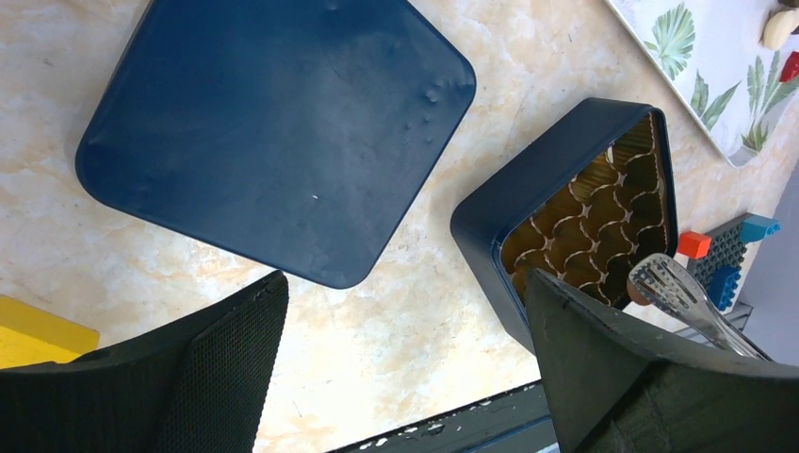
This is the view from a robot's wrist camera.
Does the right side of the frame lie nearer to the white leaf-printed tray @ (697, 35) than the left side does?
Answer:
Yes
Suppose a robot drags the white leaf-printed tray @ (697, 35) a little to the left. Relative to the image, is that toward the centre or away from the centre?
Answer:
Toward the centre
